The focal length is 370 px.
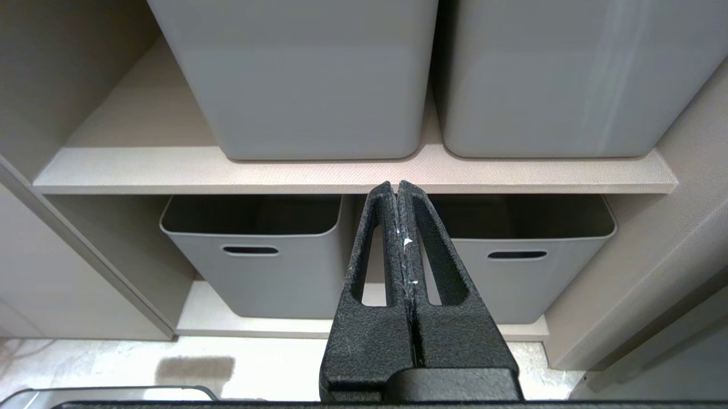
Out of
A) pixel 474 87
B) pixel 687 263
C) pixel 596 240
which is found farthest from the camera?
pixel 596 240

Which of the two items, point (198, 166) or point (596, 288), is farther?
point (596, 288)

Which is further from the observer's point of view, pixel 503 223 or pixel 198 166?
pixel 503 223

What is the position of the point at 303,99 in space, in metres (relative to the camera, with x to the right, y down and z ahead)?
(-0.059, -0.104, 0.356)

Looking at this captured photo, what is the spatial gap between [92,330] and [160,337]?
0.123 metres

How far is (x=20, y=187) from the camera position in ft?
1.334

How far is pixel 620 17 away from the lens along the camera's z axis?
28.7 centimetres

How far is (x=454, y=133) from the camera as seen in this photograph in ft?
1.306

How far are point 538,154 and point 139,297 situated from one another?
64.1 centimetres

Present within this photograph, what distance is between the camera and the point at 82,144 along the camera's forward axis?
46.3 cm

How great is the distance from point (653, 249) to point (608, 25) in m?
0.282

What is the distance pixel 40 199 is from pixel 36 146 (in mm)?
61

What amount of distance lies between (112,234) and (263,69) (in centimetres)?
38.1

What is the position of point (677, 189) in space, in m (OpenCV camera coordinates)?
(0.340, -0.019, 0.393)

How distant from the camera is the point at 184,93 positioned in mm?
537

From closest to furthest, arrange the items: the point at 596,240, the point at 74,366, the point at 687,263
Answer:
the point at 687,263, the point at 596,240, the point at 74,366

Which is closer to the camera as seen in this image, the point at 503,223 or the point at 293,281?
the point at 293,281

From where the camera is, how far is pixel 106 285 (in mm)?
549

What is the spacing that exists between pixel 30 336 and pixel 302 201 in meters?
0.603

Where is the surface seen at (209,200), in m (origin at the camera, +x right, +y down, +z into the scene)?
(-0.266, -0.011, 0.628)

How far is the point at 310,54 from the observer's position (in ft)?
1.040

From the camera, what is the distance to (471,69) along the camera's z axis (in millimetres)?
330

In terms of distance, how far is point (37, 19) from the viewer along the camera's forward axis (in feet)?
1.393
